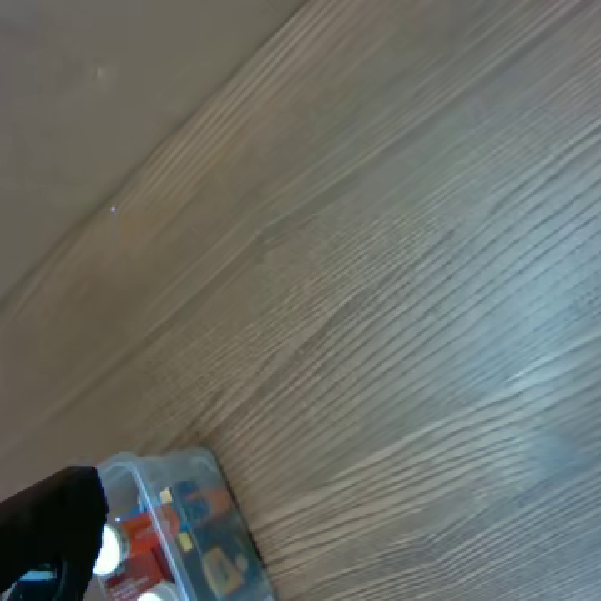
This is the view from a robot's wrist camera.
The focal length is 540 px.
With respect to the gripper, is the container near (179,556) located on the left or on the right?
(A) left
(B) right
(A) left
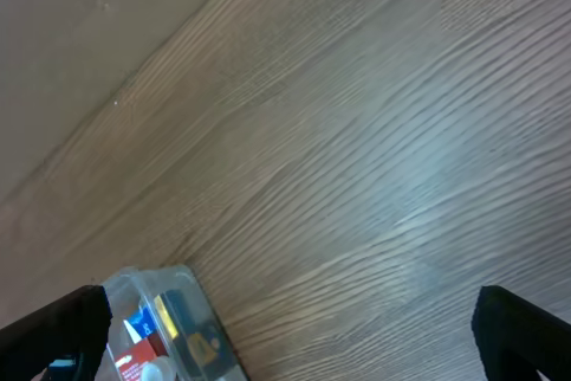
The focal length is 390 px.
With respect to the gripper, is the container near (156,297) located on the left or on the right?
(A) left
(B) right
(A) left
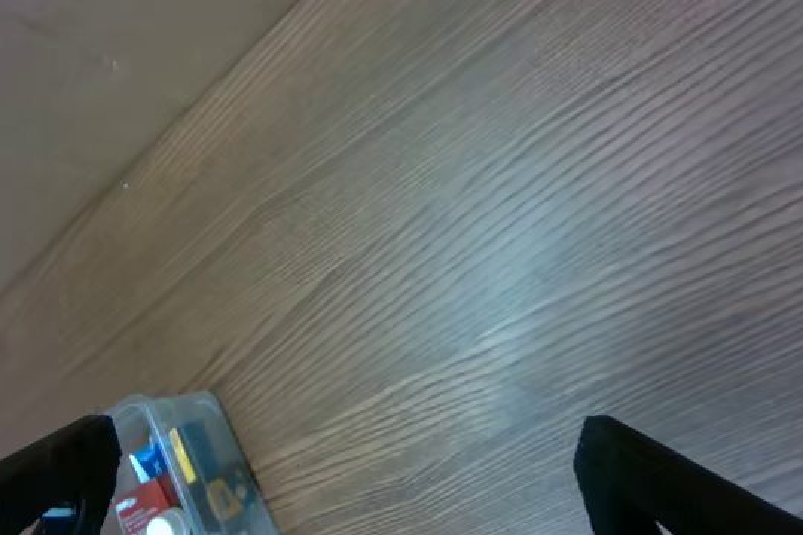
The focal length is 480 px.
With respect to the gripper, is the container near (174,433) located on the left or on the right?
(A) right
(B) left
(B) left
